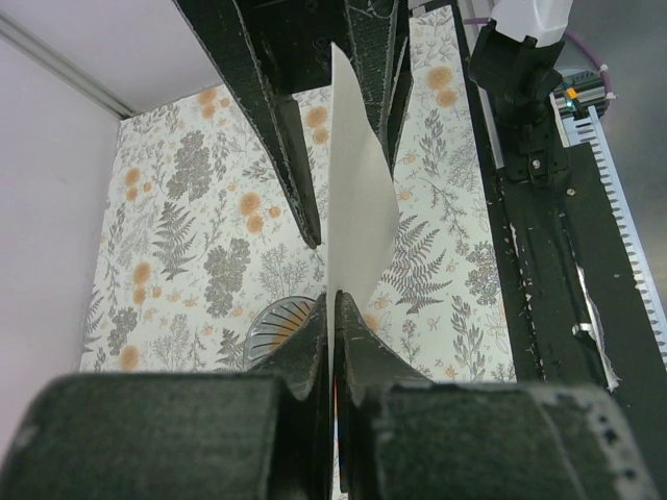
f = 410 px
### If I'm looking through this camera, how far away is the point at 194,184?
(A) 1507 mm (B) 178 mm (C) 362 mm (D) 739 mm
(D)

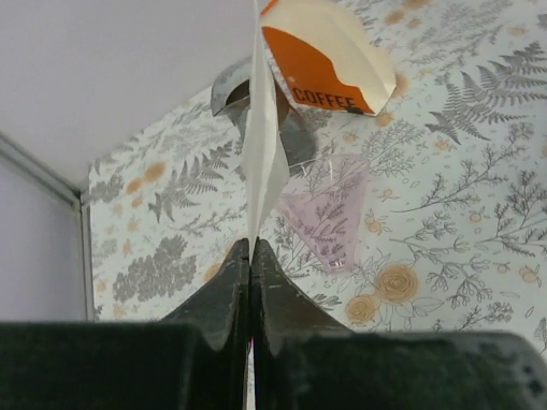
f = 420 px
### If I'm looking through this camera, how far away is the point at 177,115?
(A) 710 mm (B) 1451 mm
(A)

